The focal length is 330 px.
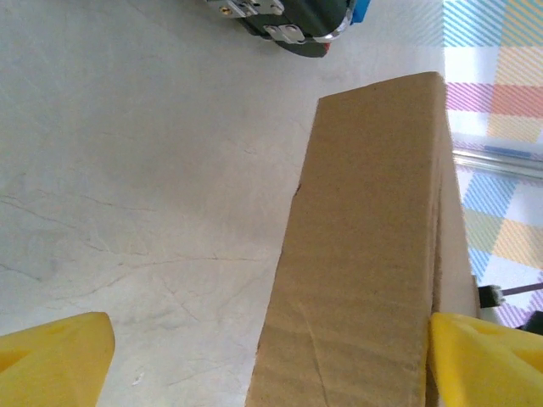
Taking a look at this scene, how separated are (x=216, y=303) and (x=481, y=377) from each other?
0.211 m

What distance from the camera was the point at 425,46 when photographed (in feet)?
1.534

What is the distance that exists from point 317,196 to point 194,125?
0.101 meters

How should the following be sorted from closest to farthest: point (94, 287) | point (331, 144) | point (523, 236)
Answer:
point (331, 144)
point (94, 287)
point (523, 236)

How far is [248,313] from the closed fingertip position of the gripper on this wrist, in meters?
0.219

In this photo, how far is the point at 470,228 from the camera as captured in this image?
75.3 cm

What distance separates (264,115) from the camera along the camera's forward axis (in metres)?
0.238

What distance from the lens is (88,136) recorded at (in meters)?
0.148

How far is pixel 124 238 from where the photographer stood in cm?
17.8

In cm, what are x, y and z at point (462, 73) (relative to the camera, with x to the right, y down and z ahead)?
(34.3, -23.0, 57.6)

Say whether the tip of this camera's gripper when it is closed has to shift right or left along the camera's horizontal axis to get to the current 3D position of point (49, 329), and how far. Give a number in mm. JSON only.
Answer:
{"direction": "left", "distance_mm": 53}

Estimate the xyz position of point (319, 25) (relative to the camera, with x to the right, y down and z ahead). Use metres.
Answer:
(0.025, -0.086, 0.158)

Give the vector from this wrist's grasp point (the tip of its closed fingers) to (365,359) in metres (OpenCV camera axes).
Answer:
(0.027, 0.009, 0.002)

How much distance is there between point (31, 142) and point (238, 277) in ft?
0.591

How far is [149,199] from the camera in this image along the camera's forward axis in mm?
183

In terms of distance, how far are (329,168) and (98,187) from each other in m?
0.109

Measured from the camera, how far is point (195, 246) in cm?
22.2

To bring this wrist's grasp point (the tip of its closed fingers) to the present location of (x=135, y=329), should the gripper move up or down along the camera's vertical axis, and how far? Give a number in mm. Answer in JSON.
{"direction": "down", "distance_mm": 41}

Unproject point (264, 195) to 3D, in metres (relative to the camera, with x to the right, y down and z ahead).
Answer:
(-0.002, -0.007, 0.267)

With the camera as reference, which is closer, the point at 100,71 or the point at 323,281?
the point at 323,281

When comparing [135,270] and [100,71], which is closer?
[100,71]

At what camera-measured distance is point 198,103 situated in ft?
0.623

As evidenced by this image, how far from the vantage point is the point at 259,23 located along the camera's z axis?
0.568 ft

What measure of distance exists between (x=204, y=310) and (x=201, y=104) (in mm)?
150

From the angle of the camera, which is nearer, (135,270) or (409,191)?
(409,191)

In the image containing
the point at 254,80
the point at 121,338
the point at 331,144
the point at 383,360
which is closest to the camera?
the point at 383,360

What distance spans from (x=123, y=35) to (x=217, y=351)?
0.241 meters
